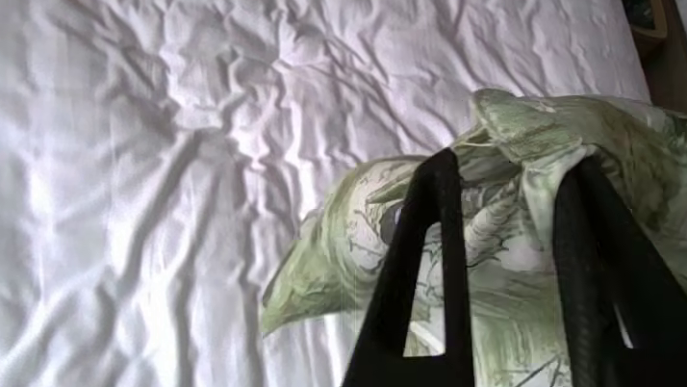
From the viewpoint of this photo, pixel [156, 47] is 27.6in away.
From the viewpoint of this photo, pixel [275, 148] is 27.1in away.
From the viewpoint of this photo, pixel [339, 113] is 28.7in away.
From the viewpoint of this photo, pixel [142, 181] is 24.9in away.
